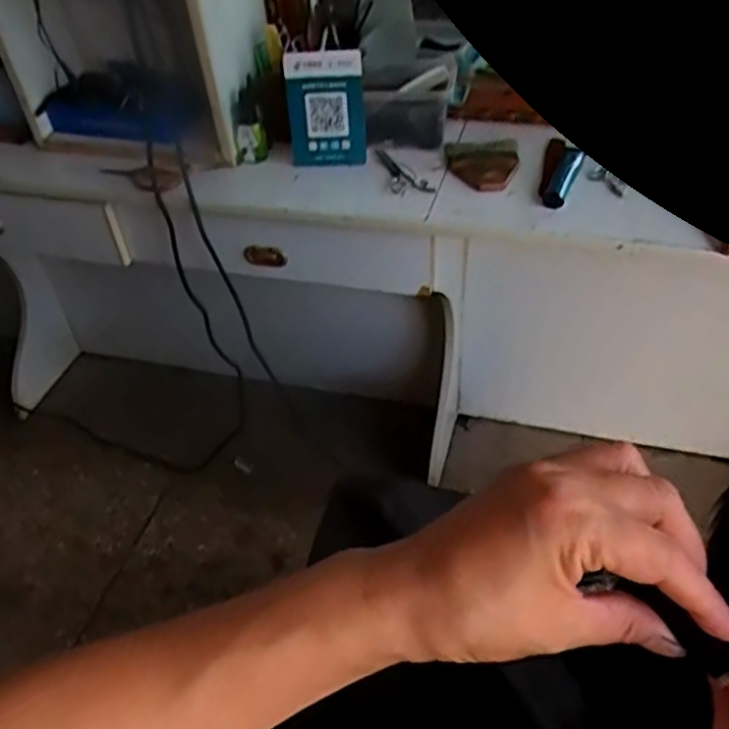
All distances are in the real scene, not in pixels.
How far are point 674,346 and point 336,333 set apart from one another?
2.273 ft

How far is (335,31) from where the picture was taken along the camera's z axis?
4.141 feet

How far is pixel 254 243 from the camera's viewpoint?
1121 mm

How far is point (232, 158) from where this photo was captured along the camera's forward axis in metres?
1.157

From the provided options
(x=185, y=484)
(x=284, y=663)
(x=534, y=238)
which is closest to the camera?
(x=284, y=663)

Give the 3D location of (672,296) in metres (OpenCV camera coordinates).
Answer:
(0.448, -0.099, 1.024)

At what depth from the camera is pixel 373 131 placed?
113.3 cm

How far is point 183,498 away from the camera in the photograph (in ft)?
5.069

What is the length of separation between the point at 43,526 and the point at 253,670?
146.7 centimetres

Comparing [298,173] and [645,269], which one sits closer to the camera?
[645,269]

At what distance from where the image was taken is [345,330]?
152.2cm

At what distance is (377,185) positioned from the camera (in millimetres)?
1073

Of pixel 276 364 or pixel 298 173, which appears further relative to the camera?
pixel 276 364

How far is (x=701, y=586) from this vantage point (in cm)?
24.4

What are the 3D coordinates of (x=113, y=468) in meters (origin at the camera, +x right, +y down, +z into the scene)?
(-0.562, 0.232, 1.575)

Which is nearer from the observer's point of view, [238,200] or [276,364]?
[238,200]

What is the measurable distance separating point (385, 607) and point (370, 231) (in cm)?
83.8

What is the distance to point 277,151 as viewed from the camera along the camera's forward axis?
3.849 feet

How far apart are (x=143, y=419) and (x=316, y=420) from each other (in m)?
0.420

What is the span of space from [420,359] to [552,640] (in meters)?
1.417

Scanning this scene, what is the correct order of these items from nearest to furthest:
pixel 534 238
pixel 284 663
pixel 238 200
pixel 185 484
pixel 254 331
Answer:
pixel 284 663
pixel 534 238
pixel 238 200
pixel 254 331
pixel 185 484

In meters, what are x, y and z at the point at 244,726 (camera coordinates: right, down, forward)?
(-0.046, 0.138, 0.269)

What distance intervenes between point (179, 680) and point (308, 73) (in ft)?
3.319
